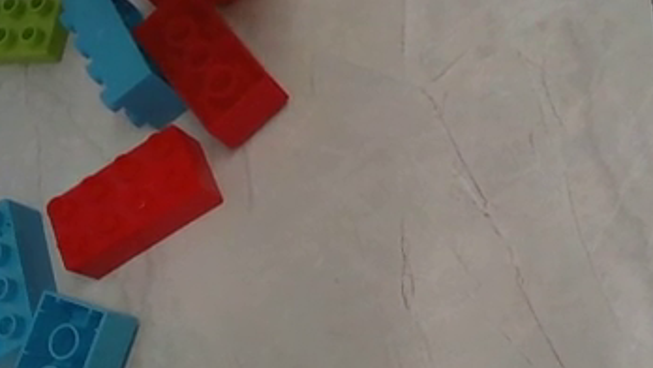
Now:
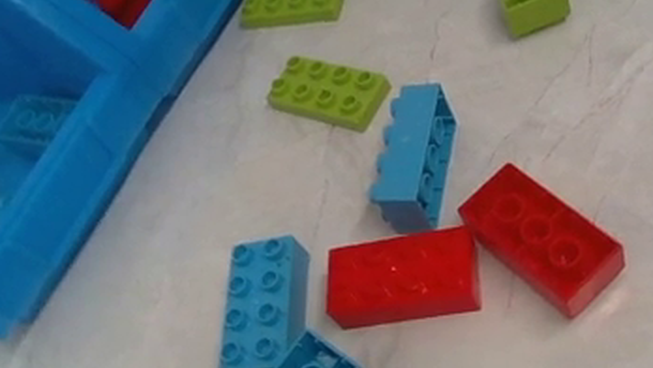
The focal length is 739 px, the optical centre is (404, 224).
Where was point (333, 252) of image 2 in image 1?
[51, 203]
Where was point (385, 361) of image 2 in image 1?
[145, 293]
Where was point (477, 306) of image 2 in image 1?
[219, 200]
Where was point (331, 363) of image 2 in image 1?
[81, 317]
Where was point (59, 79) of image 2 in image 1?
out of view
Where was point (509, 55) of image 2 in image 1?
out of view
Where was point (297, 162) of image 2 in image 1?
out of view
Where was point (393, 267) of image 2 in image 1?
[117, 197]
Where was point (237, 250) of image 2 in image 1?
out of view
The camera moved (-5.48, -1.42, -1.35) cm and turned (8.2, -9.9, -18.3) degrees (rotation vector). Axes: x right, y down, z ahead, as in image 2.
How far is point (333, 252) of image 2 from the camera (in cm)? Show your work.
Match in image 1: (51, 203)
Lens distortion: small
Corrected for the turn = (51, 203) rotated by (-8.2, 9.9, 18.3) degrees = (203, 222)
Disparity in x = 203 - 333 = -130 px
Pixels from centre = 203 - 404 = -201 px
Depth = (focal length × move right - pixels from centre × move ahead) / disparity = (739 × (-5.48) - (-201) × (-1.35)) / (-130) = (-4049.72 - 271.35) / (-130) = -4321.07 / (-130) = 33.2 cm
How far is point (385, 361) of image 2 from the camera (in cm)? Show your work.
Match in image 1: (145, 293)
Lens distortion: small
Corrected for the turn = (145, 293) rotated by (-8.2, 9.9, 18.3) degrees = (252, 331)
Disparity in x = 252 - 385 = -133 px
Pixels from centre = 252 - 404 = -152 px
Depth = (focal length × move right - pixels from centre × move ahead) / disparity = (739 × (-5.48) - (-152) × (-1.35)) / (-133) = (-4049.72 - 205.2) / (-133) = -4254.92 / (-133) = 32.0 cm
